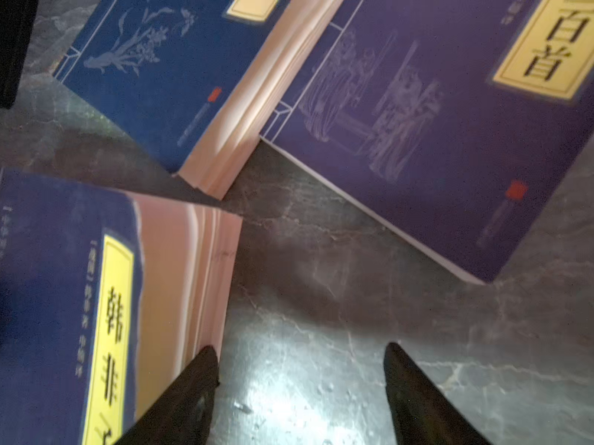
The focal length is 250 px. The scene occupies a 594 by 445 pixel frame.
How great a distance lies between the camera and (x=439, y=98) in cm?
12.4

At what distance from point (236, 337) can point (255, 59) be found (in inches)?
5.48

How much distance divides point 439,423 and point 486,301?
9.4cm

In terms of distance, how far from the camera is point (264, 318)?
14.3cm

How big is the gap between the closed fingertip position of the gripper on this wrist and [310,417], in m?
0.063

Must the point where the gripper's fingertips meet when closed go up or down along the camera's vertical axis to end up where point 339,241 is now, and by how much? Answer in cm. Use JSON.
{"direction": "up", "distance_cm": 4.0}

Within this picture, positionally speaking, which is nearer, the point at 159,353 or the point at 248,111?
the point at 159,353

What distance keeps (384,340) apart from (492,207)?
0.263 feet

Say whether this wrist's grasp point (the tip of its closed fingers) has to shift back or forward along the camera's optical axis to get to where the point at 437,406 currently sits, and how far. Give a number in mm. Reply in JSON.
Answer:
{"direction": "back", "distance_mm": 31}

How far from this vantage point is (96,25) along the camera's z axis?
153 millimetres

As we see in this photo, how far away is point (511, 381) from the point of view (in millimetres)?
125

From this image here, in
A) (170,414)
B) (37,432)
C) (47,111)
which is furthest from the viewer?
(47,111)

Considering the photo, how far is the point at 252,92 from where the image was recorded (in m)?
0.128

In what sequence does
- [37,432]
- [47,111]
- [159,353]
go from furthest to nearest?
[47,111] > [37,432] > [159,353]

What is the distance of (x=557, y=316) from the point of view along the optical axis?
12.5 centimetres

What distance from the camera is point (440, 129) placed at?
0.122 m

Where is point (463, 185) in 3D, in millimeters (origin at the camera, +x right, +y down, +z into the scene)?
(77, -16, 115)

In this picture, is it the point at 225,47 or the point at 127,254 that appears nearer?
the point at 127,254

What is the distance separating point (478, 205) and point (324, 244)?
75 millimetres

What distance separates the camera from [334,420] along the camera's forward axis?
134 mm

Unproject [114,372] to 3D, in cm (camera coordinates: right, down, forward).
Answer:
(-6.7, 5.1, 9.2)

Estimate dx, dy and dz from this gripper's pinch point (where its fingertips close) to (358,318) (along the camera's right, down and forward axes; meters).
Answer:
(0.032, -0.001, 0.041)

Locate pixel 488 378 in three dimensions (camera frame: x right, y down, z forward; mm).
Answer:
(97, 74, 127)

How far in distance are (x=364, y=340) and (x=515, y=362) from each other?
75 millimetres

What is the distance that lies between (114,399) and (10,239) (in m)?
0.095

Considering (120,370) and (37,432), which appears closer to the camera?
(120,370)

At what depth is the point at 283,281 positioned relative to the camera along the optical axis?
0.469 ft
